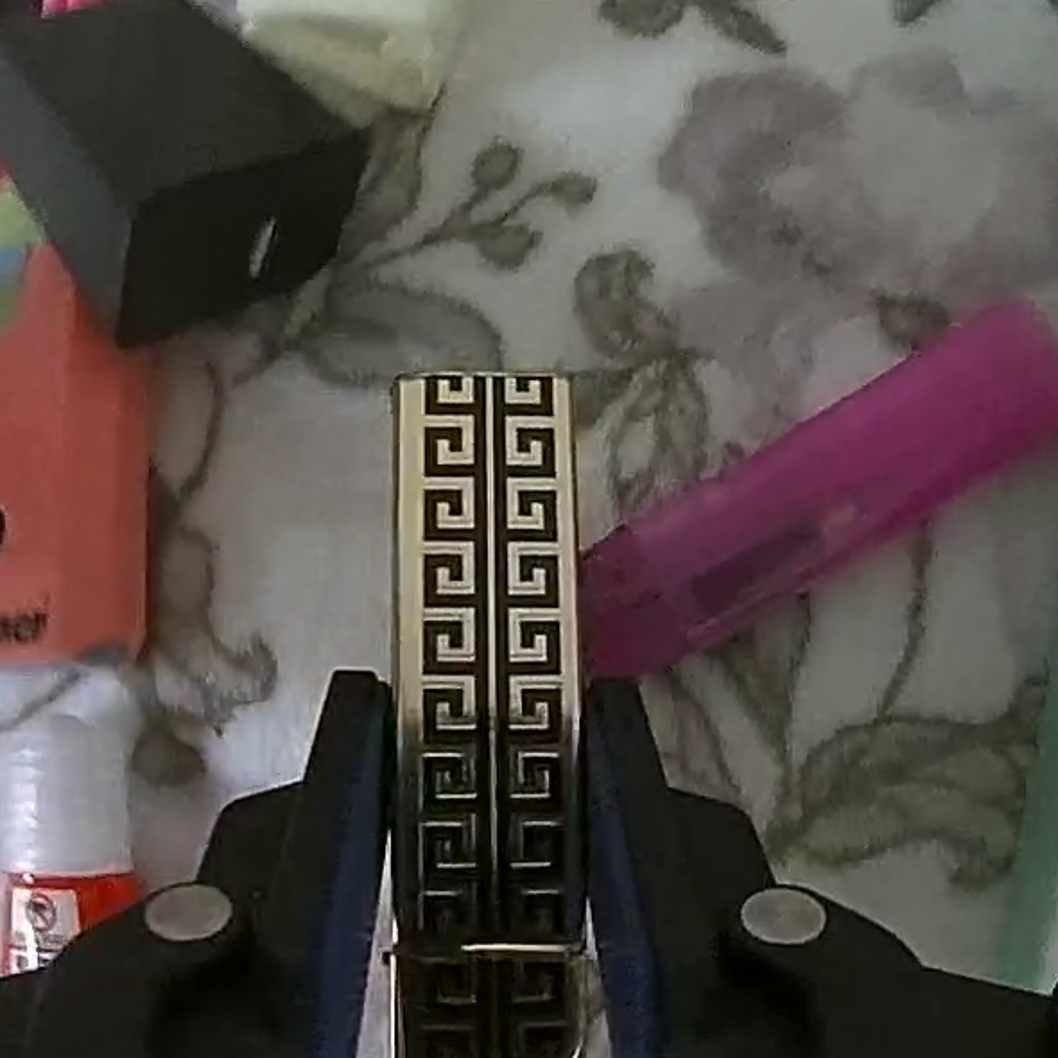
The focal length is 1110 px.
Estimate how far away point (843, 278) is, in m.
0.16
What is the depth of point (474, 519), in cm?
12.0
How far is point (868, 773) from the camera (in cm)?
13.8
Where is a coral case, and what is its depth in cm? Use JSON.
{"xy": [36, 499], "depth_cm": 15.6}
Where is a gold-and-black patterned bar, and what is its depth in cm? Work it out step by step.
Position in the image: (483, 678)
Edge pixels: (395, 730), (578, 730)
Size in the image = 578 - 395 = 183 px
Actual size: about 1.9 cm
Depth = focal length * actual size / size in the image = 1110 * 1.9 / 183 = 11.5 cm
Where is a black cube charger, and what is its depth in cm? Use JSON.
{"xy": [173, 174], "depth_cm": 14.2}
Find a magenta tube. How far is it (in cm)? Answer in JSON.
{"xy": [829, 504], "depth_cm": 13.9}
